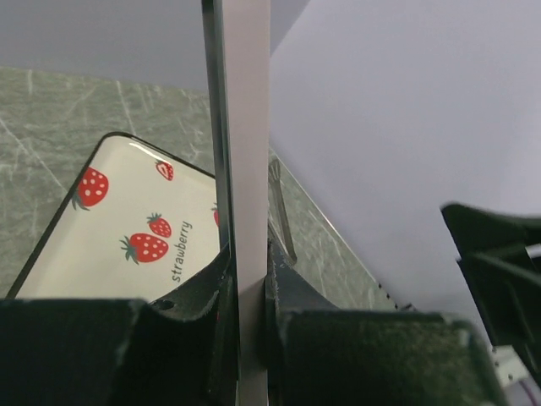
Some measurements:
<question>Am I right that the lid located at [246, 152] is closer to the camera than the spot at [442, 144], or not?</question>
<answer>yes</answer>
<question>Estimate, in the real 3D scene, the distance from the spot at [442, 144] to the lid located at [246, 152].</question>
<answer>approx. 0.715 m</answer>
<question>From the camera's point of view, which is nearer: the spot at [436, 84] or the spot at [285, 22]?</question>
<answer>the spot at [436, 84]</answer>
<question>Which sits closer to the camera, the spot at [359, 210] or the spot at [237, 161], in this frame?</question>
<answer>the spot at [237, 161]</answer>
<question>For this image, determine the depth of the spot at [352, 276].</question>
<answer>approx. 0.718 m</answer>
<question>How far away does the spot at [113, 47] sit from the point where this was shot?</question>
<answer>approx. 0.586 m</answer>
